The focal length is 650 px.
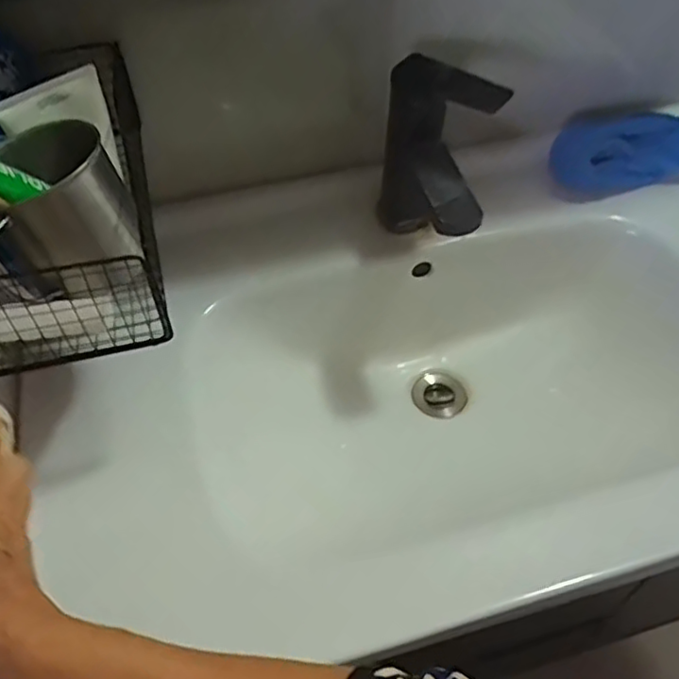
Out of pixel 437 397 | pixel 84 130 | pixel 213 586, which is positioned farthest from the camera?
pixel 437 397

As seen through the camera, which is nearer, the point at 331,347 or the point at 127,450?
the point at 127,450

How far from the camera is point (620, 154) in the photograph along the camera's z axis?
71.1cm

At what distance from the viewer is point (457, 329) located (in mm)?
713

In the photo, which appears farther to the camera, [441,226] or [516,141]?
[516,141]

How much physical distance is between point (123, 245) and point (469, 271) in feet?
1.22

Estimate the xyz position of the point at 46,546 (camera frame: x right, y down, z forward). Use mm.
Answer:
(-219, 155, 487)

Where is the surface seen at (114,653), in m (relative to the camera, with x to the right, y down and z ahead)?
(-0.106, 0.148, 0.306)

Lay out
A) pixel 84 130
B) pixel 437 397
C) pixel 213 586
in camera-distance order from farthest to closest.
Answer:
pixel 437 397 → pixel 213 586 → pixel 84 130

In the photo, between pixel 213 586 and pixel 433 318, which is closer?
pixel 213 586

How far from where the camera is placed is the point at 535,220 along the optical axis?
724mm

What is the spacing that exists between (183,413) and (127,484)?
6.9 cm

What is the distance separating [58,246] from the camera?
430 mm

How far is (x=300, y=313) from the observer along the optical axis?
2.182 feet

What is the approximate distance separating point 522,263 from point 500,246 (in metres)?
0.03

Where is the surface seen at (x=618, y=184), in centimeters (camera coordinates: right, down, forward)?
(31.7, -17.6, 74.0)

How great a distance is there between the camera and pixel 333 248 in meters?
0.67

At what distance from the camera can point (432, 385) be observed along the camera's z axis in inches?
28.17

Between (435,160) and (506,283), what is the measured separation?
0.17 metres

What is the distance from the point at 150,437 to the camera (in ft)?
1.67

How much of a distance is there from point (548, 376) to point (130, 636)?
543 millimetres

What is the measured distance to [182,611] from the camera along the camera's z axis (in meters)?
0.49

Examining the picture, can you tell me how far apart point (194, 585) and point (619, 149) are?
609mm
